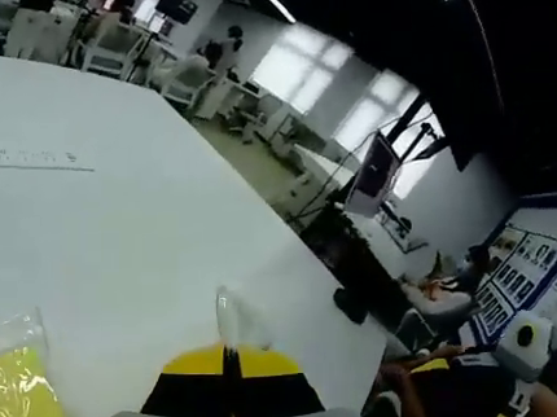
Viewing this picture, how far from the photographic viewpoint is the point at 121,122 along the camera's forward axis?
0.567m

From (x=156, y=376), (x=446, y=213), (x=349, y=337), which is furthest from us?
(x=446, y=213)

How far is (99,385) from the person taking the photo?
6.40 inches

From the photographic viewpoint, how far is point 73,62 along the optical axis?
182.9cm

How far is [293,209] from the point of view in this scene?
3352 mm

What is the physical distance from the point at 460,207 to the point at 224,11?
21.351ft

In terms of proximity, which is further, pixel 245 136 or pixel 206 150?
pixel 245 136

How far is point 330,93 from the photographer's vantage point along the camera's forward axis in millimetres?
4679

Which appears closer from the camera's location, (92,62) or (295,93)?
(92,62)

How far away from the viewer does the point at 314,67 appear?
477.4cm

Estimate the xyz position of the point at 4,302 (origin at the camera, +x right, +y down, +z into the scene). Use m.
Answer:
(-0.244, 0.086, 0.143)

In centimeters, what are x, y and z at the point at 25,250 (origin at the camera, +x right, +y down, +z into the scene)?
(-26.5, 4.3, 19.6)

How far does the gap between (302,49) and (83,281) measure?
5.678 metres

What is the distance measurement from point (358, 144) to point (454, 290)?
11.571ft

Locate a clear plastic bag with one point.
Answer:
(235, 321)

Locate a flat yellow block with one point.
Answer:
[3,398]

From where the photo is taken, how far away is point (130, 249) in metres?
0.313

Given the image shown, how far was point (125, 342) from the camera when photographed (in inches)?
8.46

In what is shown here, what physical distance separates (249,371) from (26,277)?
25.8cm
